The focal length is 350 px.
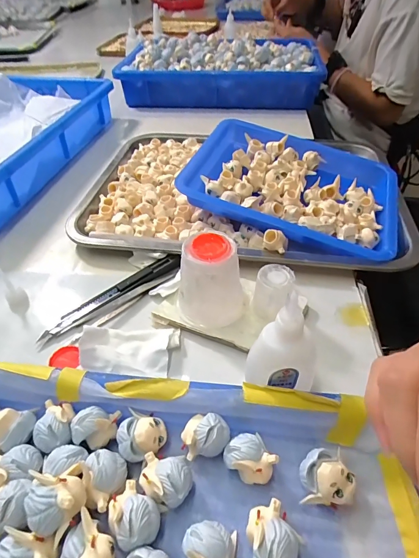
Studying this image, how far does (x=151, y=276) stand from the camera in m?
0.322

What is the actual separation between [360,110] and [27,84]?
0.713m

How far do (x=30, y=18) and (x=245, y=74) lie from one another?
963mm

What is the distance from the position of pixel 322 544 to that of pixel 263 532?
0.039 m

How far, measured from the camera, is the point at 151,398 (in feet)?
0.712

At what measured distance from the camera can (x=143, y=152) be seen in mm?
480

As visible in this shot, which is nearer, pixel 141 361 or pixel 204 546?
pixel 204 546

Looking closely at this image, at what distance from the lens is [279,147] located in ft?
1.380

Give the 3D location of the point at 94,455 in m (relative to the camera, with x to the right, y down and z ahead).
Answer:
(-0.065, 0.099, 0.197)

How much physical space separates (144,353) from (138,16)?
160.1 cm

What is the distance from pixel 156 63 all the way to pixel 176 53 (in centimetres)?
4.3

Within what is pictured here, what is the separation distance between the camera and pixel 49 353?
10.85 inches

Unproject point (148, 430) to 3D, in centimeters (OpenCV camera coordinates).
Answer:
(-3.6, 8.9, 20.6)

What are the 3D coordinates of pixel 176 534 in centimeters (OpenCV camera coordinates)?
(-1.8, 13.6, 18.7)

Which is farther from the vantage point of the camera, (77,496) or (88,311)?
(88,311)

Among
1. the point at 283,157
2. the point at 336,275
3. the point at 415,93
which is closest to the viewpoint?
the point at 336,275

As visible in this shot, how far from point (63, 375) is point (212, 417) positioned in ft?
0.326

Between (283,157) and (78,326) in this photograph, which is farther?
(283,157)

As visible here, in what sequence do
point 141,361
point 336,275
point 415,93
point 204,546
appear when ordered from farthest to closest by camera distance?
point 415,93 > point 336,275 > point 141,361 > point 204,546

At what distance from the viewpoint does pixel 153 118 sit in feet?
2.001

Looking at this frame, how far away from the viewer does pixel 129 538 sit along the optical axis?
6.65 inches

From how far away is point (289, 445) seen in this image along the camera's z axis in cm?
21.7

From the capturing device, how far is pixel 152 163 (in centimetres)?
45.1
